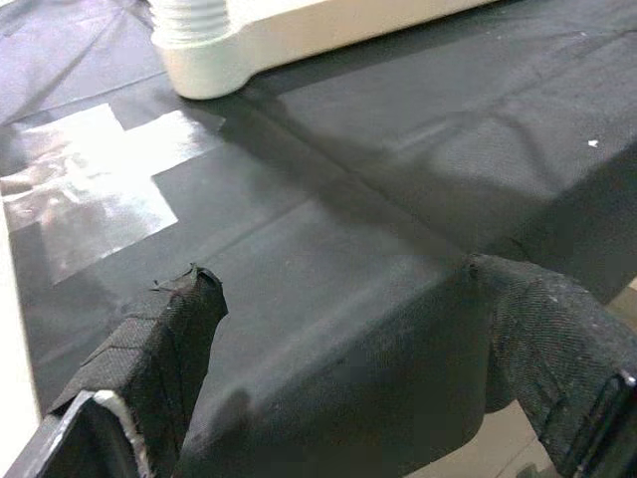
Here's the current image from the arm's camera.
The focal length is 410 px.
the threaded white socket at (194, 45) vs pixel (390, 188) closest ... pixel (390, 188)
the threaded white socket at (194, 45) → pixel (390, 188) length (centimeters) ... 18.2
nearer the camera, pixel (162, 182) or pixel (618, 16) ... pixel (162, 182)
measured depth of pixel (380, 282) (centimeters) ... 19.4
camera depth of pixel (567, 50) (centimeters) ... 33.4
